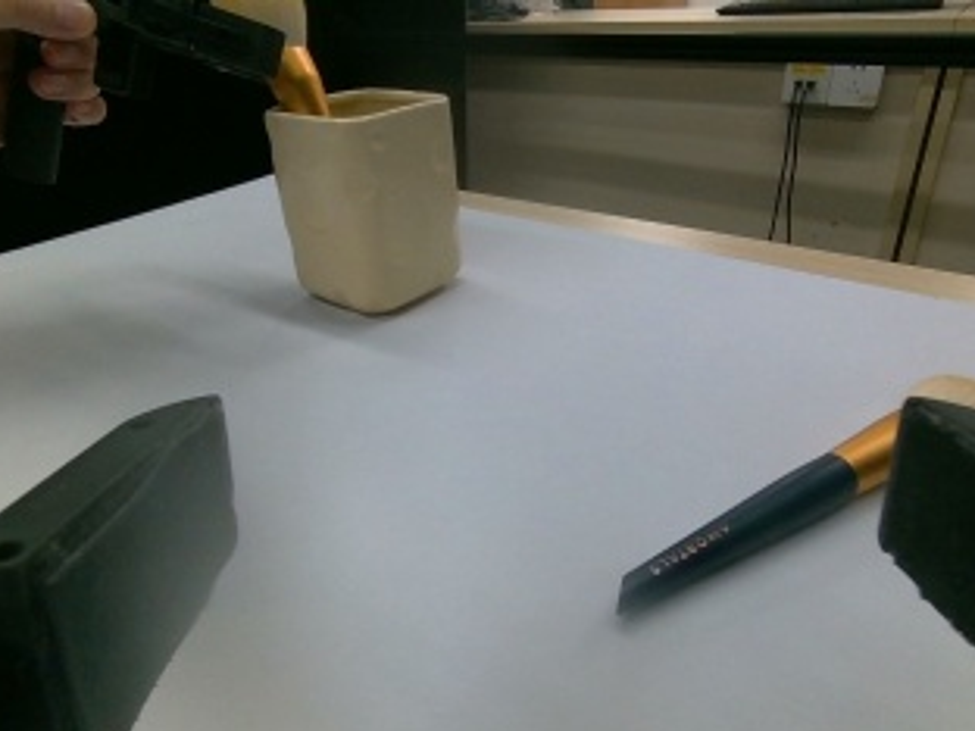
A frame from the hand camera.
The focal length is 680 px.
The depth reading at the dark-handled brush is twenty-two centimetres.
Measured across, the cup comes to ten centimetres.
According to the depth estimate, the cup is thirty-five centimetres from the camera.
